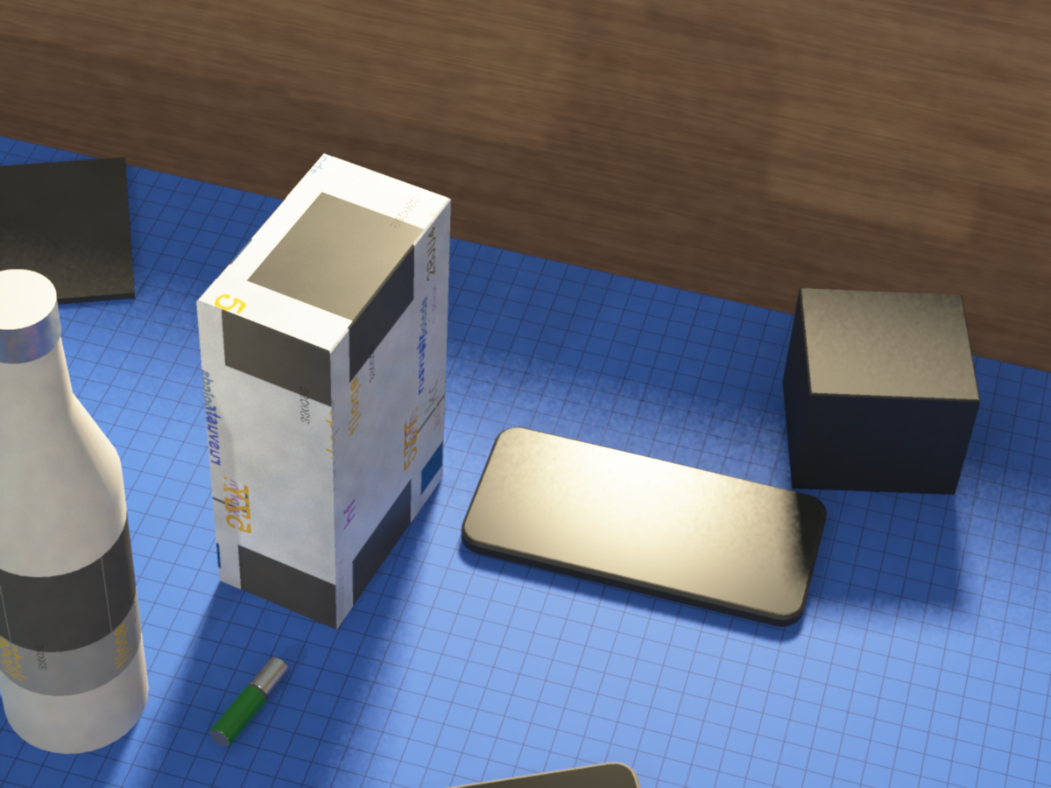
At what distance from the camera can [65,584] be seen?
86.8 cm

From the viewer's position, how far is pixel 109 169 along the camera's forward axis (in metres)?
1.191

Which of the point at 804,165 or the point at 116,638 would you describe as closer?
the point at 116,638

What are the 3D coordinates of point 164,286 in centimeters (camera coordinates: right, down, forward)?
(-17.9, -5.3, 113.8)

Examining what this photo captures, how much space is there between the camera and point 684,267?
1.390 m

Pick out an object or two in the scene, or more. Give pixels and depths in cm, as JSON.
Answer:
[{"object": "battery", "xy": [249, 701], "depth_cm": 95.5}, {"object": "box", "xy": [327, 386], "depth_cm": 88.6}]

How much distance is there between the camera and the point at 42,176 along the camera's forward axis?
1184 millimetres

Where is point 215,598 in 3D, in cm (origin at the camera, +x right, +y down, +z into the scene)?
(-13.5, 8.9, 100.5)

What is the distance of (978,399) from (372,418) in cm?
27.5

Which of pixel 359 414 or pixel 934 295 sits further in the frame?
pixel 934 295

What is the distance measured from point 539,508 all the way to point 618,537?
0.039m

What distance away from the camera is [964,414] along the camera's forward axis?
1026 millimetres

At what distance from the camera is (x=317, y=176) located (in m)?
0.940

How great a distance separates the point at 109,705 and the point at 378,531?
0.142 meters

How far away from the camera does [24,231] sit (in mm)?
1155

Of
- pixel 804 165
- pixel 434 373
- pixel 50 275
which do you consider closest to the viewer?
pixel 434 373

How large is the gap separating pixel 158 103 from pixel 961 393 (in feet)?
1.976

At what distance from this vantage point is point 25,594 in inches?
34.27
